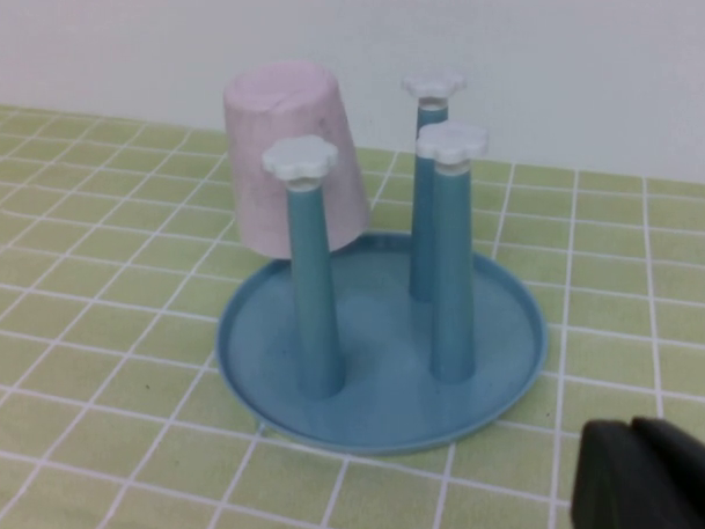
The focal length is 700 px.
[request] Distance, pixel <161, 152> to the round blue plastic cup stand seen at <382, 383>? Measure in cm. Use a full sentence.
[reply] The vector from pixel <161, 152> to the round blue plastic cup stand seen at <382, 383> has a length of 35.7 centimeters.
[request] Determine the distance from pixel <688, 229> to pixel <514, 151>. Measure in cm. Tell me briefly.
[reply] The distance from pixel <688, 229> to pixel <514, 151> is 15.1 centimeters.
[request] Depth to pixel <80, 331>, please. Measure in cm. Tell me briefly.
[reply] The depth of pixel <80, 331> is 44.8 centimeters.
[request] what is distance of pixel <514, 151> to the camera
Measure in cm. Tell me briefly.
[reply] The camera is separated from pixel <514, 151> by 59.1 centimeters.
[request] the round blue plastic cup stand seen at <382, 383> vs pixel <688, 229>, which is further away
Use a full sentence.
[reply] Given the round blue plastic cup stand seen at <382, 383> and pixel <688, 229>, the farther one from the lens is pixel <688, 229>.
